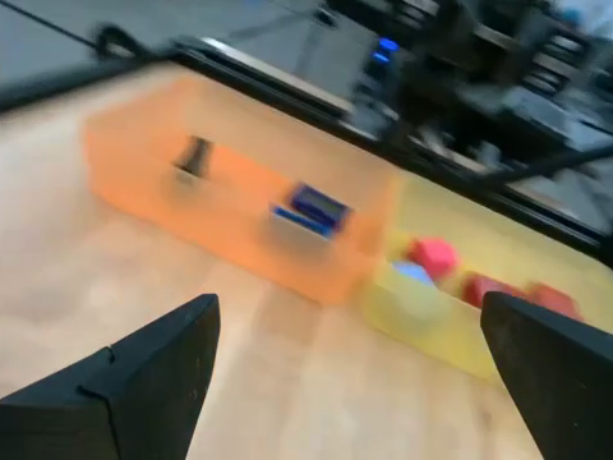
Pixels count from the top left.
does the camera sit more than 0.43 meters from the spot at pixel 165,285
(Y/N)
N
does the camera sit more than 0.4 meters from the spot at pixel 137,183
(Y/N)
N
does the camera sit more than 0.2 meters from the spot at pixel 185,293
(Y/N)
Y
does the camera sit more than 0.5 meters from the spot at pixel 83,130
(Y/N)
N
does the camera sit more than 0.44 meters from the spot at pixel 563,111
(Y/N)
Y
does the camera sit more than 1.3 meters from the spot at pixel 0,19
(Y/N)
Y
